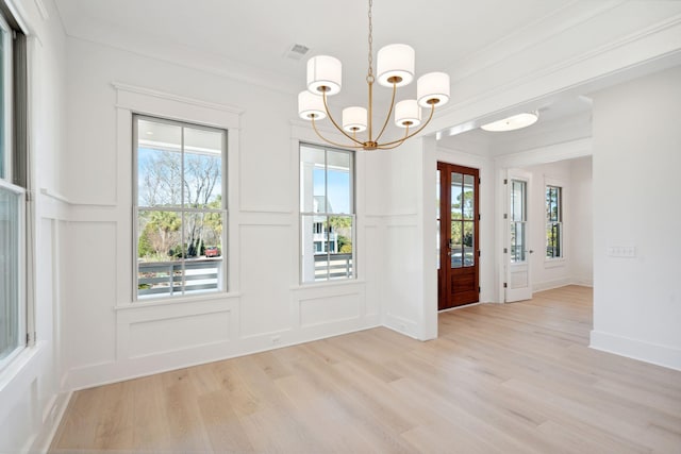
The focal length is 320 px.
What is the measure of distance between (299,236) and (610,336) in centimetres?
358

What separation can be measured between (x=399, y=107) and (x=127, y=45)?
8.14ft

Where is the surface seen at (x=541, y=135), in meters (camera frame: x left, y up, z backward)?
(-3.30, 1.50, -5.32)

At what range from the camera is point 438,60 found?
326 cm

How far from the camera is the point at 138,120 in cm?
301

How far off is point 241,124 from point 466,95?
237cm

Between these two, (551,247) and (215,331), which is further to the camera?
(551,247)

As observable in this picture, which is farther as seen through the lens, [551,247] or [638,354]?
[551,247]

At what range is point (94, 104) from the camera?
2.76m

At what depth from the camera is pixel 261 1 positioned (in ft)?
8.06

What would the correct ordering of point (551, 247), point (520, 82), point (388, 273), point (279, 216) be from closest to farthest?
1. point (520, 82)
2. point (279, 216)
3. point (388, 273)
4. point (551, 247)

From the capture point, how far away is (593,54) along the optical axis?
240 cm

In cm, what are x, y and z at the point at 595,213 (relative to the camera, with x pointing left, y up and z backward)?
(-291, 16, -370)

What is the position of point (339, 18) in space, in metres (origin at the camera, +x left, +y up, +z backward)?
(0.00, 1.70, -2.63)

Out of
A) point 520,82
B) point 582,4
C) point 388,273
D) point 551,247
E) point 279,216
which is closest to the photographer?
point 582,4

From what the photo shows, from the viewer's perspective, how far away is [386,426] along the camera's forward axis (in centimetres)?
217

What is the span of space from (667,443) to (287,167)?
12.2 feet

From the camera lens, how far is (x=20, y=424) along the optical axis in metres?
1.59

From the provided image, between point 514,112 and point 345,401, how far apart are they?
294 centimetres

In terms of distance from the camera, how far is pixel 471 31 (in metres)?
2.79

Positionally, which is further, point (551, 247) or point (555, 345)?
point (551, 247)

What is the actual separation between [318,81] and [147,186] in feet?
6.76

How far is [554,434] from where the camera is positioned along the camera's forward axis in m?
2.07
